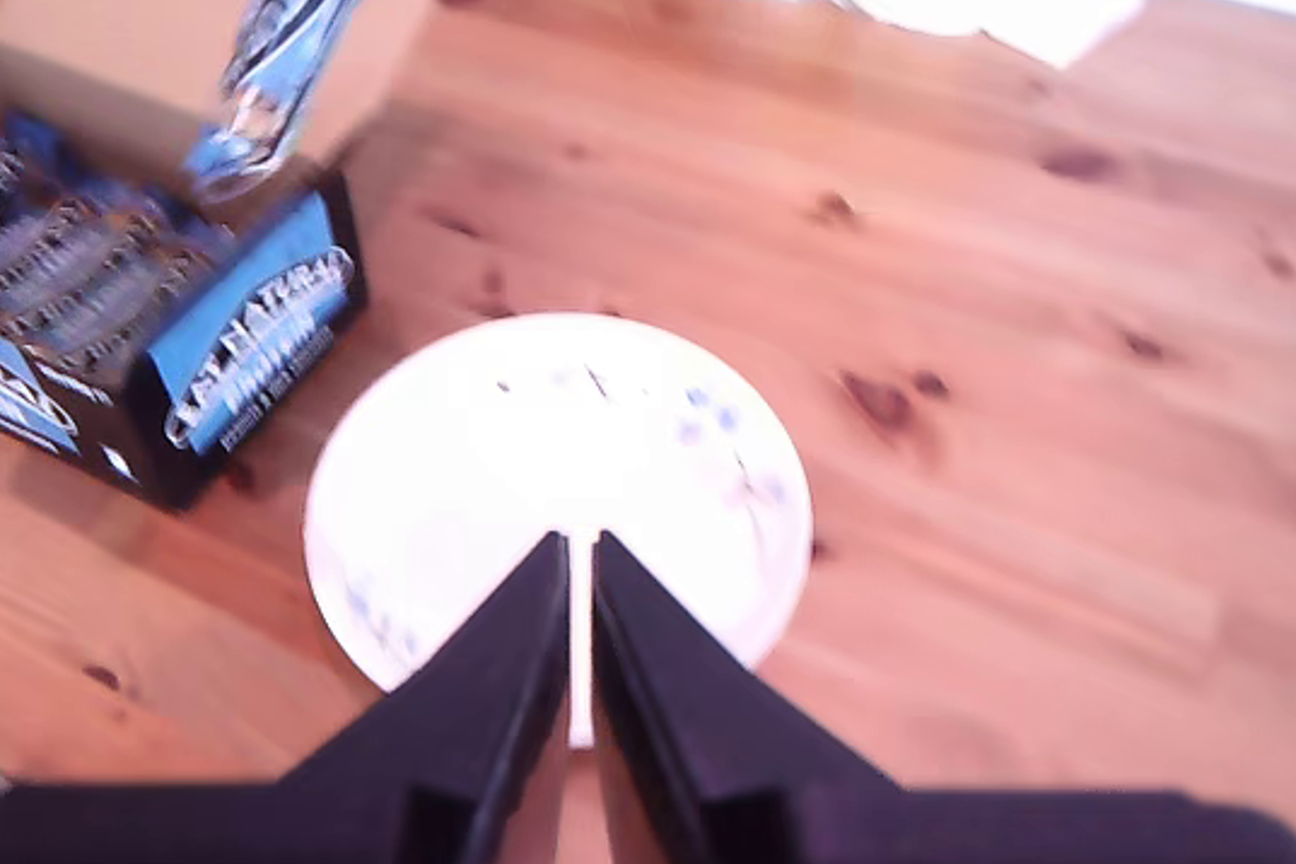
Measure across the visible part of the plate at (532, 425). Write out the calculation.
Physical span ~ 19.3 cm
Opposite edges: (324, 449), (799, 593)
Apparent span = sqrt((799 - 324)**2 + (593 - 449)**2) = 496 px
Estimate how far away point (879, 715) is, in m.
0.399
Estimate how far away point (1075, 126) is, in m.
0.629
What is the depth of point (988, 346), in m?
0.518
